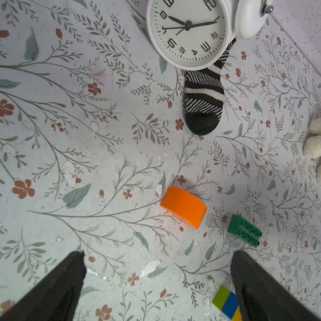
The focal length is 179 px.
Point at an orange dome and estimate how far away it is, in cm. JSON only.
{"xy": [183, 206], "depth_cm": 23.3}
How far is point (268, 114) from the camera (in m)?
0.382
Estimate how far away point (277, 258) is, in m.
0.384
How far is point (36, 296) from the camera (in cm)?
6.4
